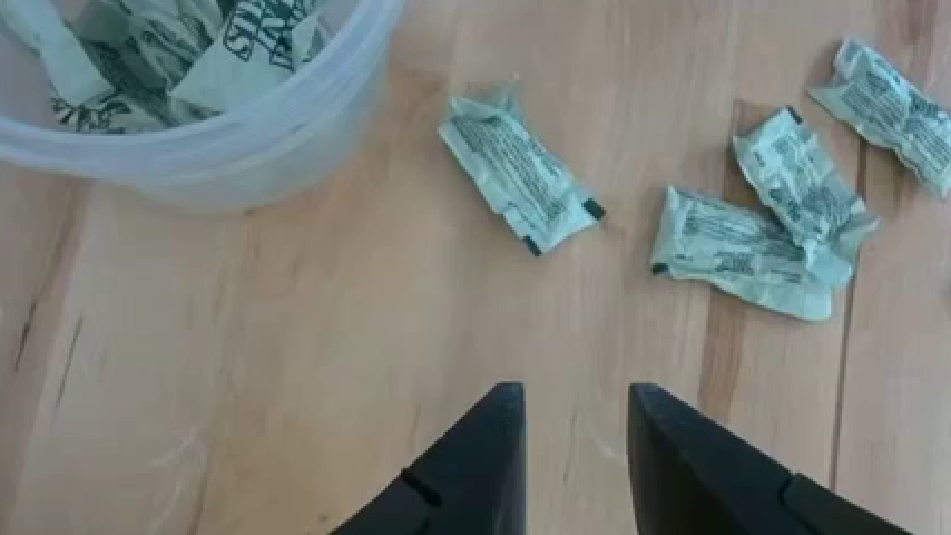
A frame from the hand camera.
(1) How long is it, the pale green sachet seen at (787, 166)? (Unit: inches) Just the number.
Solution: 2.0
